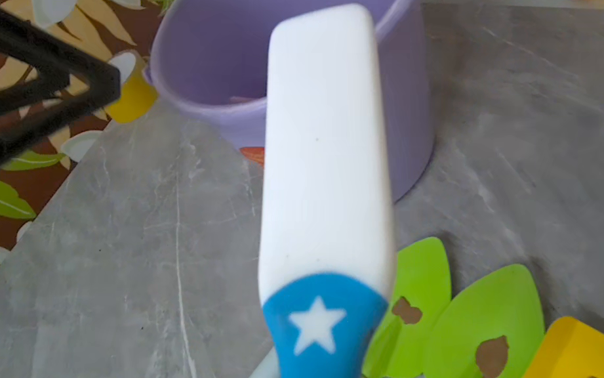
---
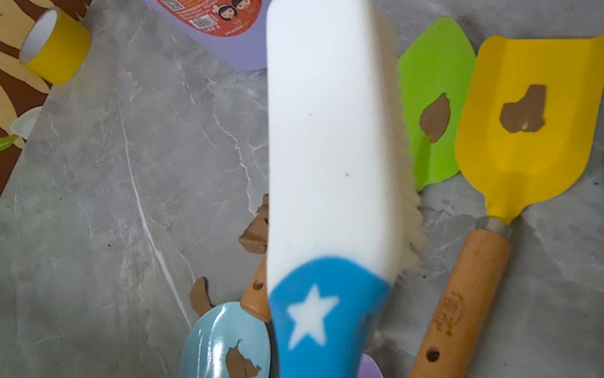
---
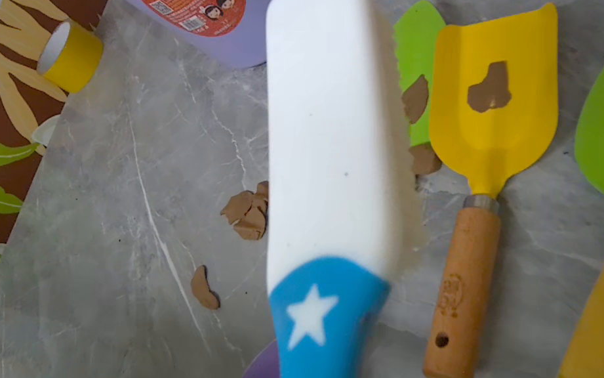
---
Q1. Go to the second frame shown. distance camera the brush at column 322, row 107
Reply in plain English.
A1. Somewhere near 11.3 cm.

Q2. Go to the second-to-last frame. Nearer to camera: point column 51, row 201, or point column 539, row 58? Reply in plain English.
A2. Pretty sure it's point column 539, row 58.

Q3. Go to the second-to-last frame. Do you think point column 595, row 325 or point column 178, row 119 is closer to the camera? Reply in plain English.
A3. Point column 595, row 325 is nearer.

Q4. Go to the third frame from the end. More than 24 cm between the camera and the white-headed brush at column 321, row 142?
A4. no

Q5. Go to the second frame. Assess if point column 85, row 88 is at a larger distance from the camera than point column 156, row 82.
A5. yes

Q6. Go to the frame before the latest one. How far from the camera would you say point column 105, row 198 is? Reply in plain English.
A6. About 45.9 cm from the camera.

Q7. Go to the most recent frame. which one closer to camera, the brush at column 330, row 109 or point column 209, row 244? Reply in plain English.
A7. The brush at column 330, row 109, I think.

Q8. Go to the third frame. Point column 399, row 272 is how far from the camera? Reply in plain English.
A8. Somewhere near 9.2 cm.

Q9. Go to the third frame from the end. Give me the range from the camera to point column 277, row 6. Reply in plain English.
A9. About 40.2 cm from the camera.

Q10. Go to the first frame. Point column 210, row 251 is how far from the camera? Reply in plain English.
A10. I'd estimate 45.3 cm.

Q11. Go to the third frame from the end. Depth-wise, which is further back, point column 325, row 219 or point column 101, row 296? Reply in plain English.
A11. Point column 101, row 296 is further.

